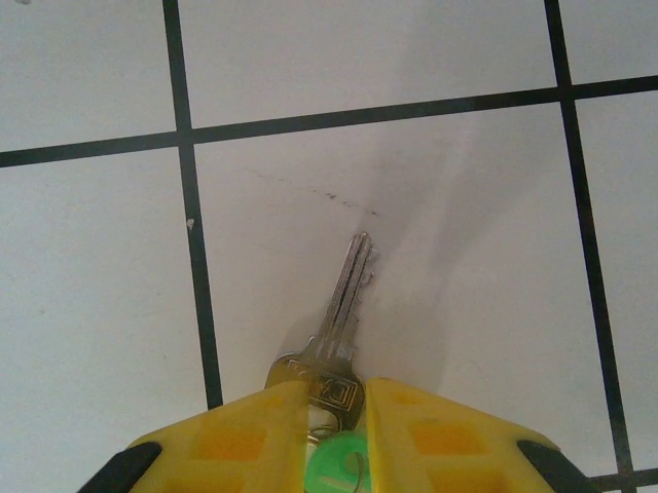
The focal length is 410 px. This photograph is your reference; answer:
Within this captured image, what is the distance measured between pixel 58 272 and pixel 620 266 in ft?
0.47

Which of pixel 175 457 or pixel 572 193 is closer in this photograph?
pixel 175 457

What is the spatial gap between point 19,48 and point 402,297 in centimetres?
11.7

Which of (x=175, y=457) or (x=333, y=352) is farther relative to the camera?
(x=333, y=352)

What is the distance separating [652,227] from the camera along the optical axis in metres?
0.10

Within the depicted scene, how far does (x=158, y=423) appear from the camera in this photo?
0.327 feet

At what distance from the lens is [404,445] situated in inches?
2.49

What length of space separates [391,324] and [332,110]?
57 millimetres

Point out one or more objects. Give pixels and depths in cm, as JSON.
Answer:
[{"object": "silver key", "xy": [348, 298], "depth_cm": 10.2}]

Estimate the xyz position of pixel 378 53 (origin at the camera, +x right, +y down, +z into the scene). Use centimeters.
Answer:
(1.3, -5.1, 10.5)

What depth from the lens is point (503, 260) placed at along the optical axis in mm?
103

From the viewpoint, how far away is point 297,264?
0.10 m

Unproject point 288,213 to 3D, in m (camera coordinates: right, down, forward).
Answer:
(-0.010, -0.010, 0.103)

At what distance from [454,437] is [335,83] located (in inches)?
3.37

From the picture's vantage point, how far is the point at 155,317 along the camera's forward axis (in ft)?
0.33

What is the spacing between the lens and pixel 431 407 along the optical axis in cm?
7.5

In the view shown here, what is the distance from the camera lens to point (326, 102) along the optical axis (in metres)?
0.10
